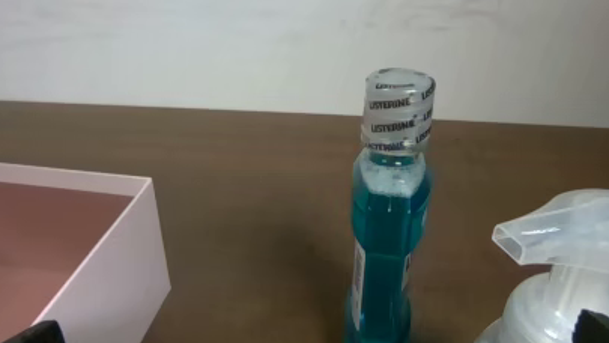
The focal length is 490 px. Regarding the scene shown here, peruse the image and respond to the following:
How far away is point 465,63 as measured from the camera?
0.571m

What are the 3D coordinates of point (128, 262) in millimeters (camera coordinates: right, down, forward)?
(-102, 53, 281)

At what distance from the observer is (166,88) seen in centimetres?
62.9

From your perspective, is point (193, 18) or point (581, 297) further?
point (193, 18)

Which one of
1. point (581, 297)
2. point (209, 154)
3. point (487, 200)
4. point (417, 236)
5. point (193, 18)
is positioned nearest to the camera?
point (581, 297)

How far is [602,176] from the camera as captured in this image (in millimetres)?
498

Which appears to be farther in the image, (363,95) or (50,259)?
(363,95)

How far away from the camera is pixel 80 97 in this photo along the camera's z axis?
2.128 feet

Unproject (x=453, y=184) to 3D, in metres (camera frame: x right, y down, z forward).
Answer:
(0.146, 0.012, 0.480)

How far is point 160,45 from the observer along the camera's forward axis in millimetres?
600

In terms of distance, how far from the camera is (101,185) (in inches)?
12.13

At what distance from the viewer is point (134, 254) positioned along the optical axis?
28.8 cm

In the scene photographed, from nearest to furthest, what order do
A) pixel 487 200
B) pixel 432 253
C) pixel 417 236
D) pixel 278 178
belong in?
pixel 417 236, pixel 432 253, pixel 487 200, pixel 278 178

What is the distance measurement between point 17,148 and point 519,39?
578 mm

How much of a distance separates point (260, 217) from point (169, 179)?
0.376ft

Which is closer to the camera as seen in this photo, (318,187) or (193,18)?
(318,187)

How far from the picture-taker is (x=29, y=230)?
341 mm

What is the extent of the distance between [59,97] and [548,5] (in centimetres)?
61.3

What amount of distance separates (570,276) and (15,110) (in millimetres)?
679

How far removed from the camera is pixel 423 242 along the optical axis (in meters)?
0.401

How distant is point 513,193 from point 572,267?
13.49 inches

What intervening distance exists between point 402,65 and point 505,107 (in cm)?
13.8

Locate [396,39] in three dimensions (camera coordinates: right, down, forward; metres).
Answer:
(0.106, -0.153, 0.566)
